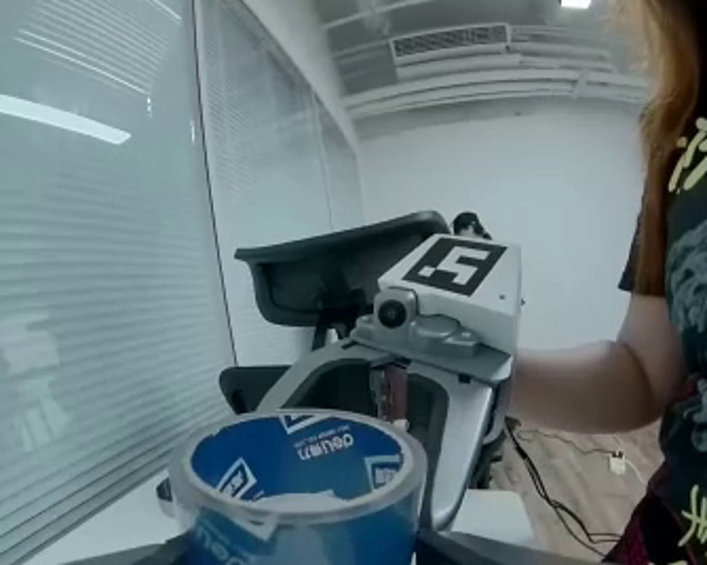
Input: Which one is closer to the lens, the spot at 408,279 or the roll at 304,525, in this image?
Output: The roll at 304,525, I think.
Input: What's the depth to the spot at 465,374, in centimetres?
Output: Around 16.8 centimetres.
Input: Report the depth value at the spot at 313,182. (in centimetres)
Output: The depth is 161.4 centimetres.
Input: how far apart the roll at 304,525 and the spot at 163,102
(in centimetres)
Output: They're about 86.3 centimetres apart.
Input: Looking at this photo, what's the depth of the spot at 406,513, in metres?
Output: Around 0.072 metres.
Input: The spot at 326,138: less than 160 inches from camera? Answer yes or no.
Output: yes
